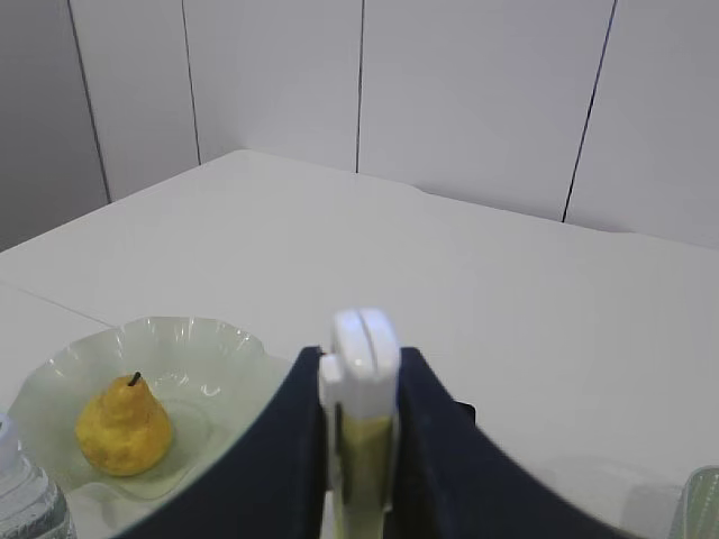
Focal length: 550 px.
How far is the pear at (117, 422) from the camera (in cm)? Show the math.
Real span ≈ 7.2 cm
Edge pixels: (99, 395), (149, 469)
Span in the image = sqrt((149 - 99)^2 + (469 - 395)^2) = 89 px
Depth = focal length * real span / span in the image = 550 * 7.2 / 89 = 44.5 cm
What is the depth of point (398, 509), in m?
0.101
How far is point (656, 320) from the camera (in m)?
0.690
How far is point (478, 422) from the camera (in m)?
0.532
